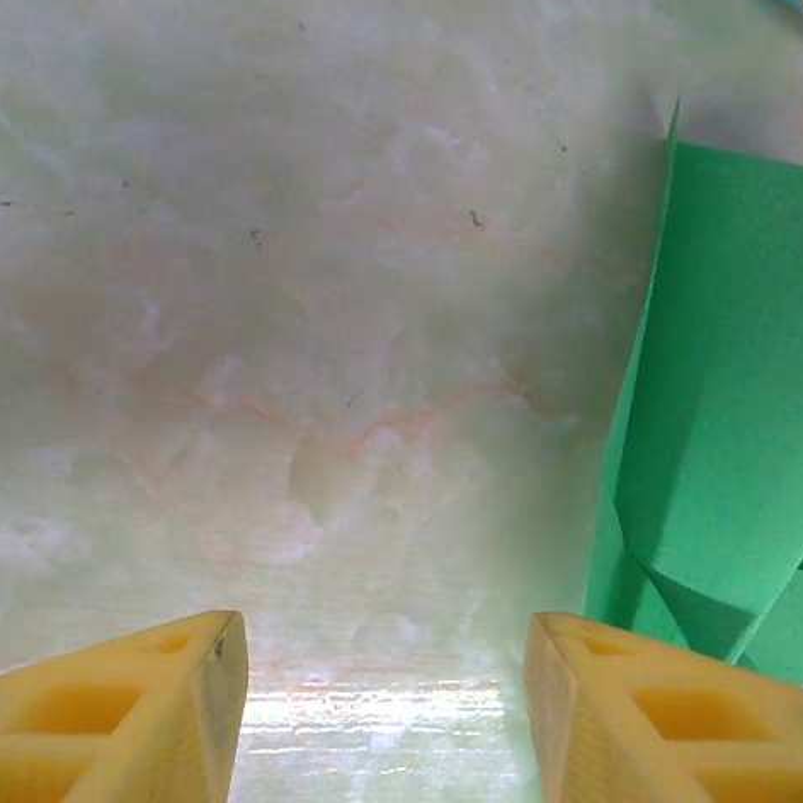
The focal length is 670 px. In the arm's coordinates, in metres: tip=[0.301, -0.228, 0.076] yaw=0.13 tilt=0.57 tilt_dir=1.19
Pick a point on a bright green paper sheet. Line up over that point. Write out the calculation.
Bright green paper sheet: at (746, 548)
Going straight down, the gripper lands at: (306, 516)
Error right in the image: about 0.098 m
Error up in the image: about -0.007 m
Image right, in the arm's axes = (cos(yaw), sin(yaw)) = (cos(0.13), sin(0.13)) = (0.992, 0.130)
Image up, in the arm's axes = (-sin(yaw), cos(yaw)) = (-0.130, 0.992)
Move = error right * image right + error up * image up = 0.098 * (0.992, 0.130) + (-0.007) * (-0.130, 0.992) = (0.098, 0.006) m
New position = tip + move = (0.301, -0.228) + (0.098, 0.006) = (0.399, -0.222) m
Length of the move = sqrt(0.098^2 + 0.006^2) = 0.098 m
Lined up already (within 0.02 m)? 0.098 >= 0.02, so no
